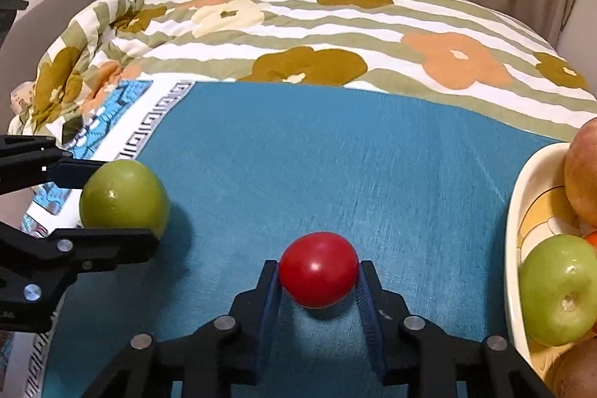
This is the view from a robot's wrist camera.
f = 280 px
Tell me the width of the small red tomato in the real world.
32 mm
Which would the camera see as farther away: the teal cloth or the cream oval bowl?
The teal cloth
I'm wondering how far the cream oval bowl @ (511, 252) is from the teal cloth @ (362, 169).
102 mm
